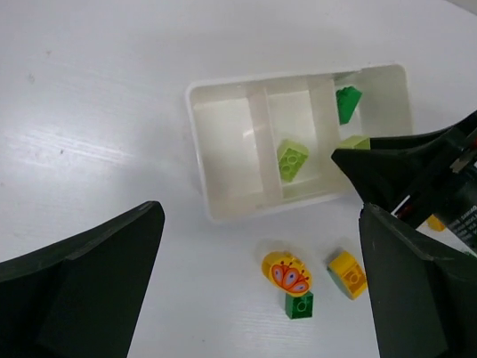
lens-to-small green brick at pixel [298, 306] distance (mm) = 463
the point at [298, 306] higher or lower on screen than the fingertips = lower
